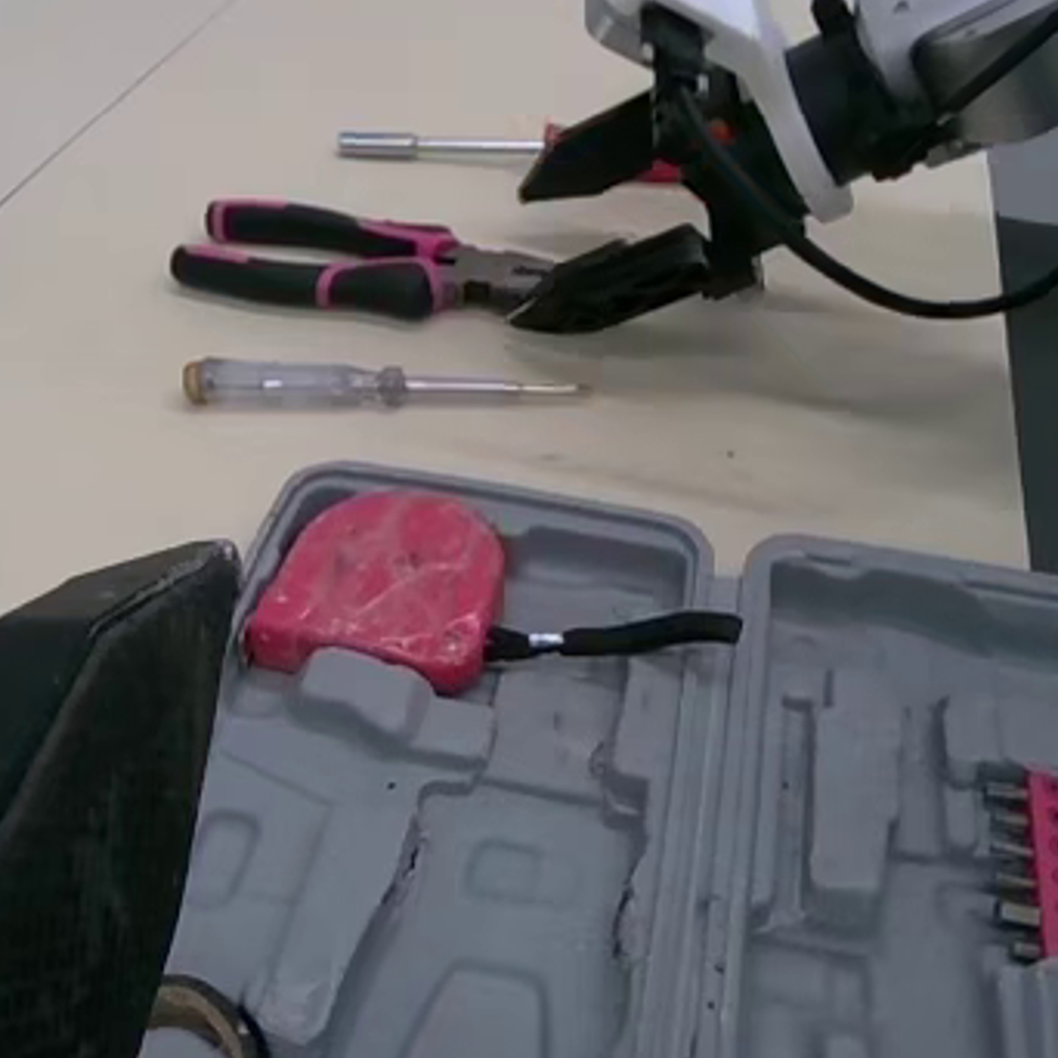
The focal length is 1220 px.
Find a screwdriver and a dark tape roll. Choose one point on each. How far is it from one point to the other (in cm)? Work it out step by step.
Screwdriver: at (215, 382), depth ≈ 39.0 cm
Dark tape roll: at (193, 1003), depth ≈ 23.2 cm
Gap across the image ≈ 13.6 cm
Depth gap = 39.0 - 23.2 = 15.8 cm
Total distance = sqrt(gap across the image^2 + depth gap^2) = sqrt(13.6^2 + 15.8^2) = 20.8 cm
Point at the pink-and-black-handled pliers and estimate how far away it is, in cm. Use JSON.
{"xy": [412, 273], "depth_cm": 42.7}
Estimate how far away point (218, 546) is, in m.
0.096
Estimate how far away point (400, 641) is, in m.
0.296
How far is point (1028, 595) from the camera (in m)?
0.315
